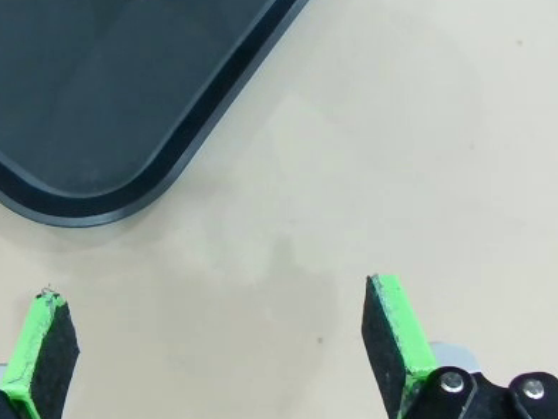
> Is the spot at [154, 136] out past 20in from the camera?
No.
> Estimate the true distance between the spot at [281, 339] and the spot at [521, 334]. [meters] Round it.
Approximately 0.16m.
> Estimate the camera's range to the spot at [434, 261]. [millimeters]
Approximately 278mm.
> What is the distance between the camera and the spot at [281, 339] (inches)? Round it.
Approximately 10in.
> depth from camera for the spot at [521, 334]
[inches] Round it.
Approximately 11in.
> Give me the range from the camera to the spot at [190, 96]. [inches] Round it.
Approximately 10in.
